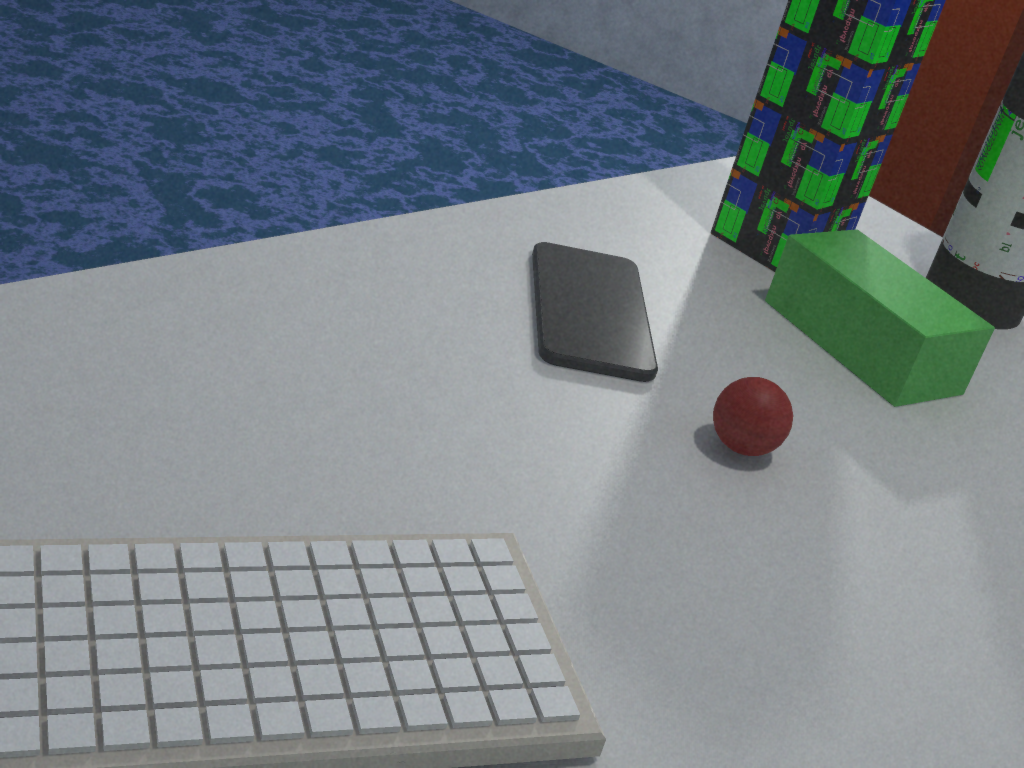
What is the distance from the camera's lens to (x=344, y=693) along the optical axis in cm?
55.9

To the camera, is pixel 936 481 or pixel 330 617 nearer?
pixel 330 617

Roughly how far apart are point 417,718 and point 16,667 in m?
0.152

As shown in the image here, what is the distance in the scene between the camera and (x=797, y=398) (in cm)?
87.4

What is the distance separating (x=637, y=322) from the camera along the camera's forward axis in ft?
2.927

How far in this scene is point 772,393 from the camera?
781mm

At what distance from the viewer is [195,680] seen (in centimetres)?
54.7

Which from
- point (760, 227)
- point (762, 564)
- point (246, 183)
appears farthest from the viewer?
point (246, 183)

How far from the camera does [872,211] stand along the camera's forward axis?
1171 mm

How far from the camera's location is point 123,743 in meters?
0.509

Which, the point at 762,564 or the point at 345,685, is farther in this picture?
the point at 762,564

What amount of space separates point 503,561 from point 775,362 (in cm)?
32.7

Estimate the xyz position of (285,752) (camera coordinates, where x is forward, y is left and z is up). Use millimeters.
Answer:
(527, 85, -138)

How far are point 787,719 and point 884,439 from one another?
0.277 meters

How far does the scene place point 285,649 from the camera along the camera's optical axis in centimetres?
56.8

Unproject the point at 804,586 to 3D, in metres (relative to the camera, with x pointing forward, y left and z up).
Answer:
(0.711, -0.148, -0.102)

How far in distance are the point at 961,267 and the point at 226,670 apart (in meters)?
0.667
